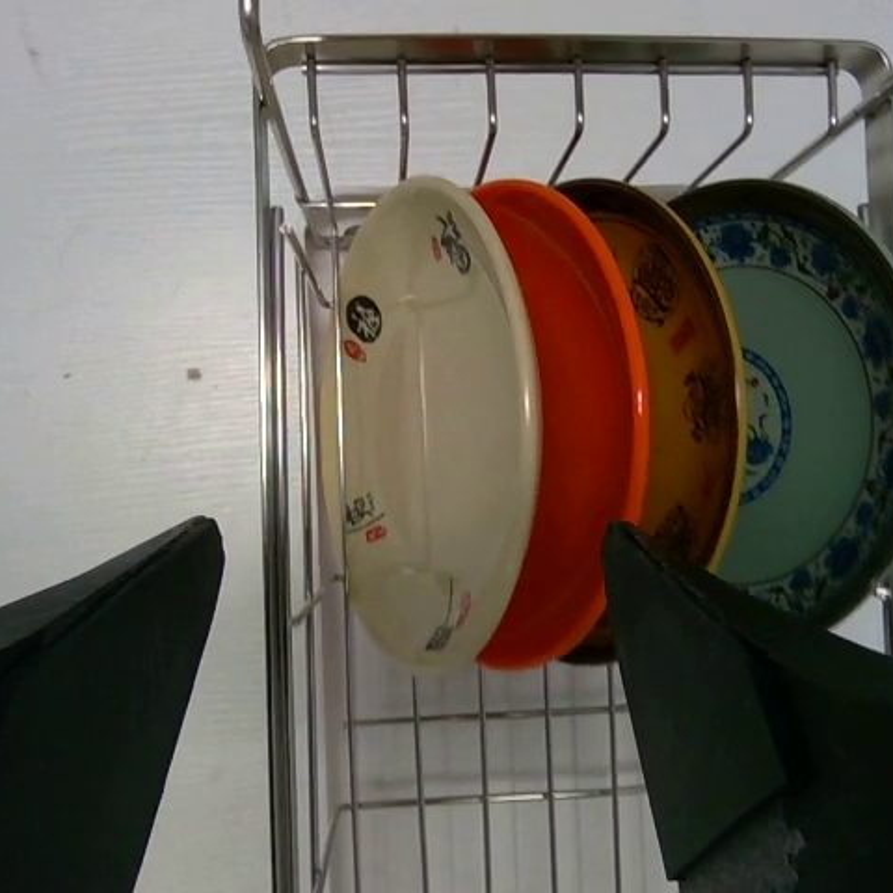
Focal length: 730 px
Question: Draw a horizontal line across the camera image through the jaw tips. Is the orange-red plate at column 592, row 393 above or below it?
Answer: The orange-red plate at column 592, row 393 appears above the jaw tips in the camera image.

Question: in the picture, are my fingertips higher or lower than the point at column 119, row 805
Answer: In the picture, the fingertips appear higher than the point at column 119, row 805.

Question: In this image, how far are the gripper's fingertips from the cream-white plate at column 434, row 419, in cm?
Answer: The distance separating the cream-white plate at column 434, row 419 from the fingertips is 8.4 centimetres.

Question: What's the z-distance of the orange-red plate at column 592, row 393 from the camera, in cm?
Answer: Seen from the camera, the orange-red plate at column 592, row 393 lies at a depth of 18.1 centimetres.

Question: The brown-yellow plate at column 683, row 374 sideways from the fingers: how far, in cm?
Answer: For the fingers to line up with the brown-yellow plate at column 683, row 374, the hand should shift 7.3 centimetres to the right.

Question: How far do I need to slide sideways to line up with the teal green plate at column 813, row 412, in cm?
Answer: The off-center distance of the teal green plate at column 813, row 412 from the gripper centerline is 11.7 centimetres to the right.

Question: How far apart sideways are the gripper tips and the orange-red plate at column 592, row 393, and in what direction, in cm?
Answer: I need to move sideways to line up with the orange-red plate at column 592, row 393, and the move is 4.3 centimetres to the right.

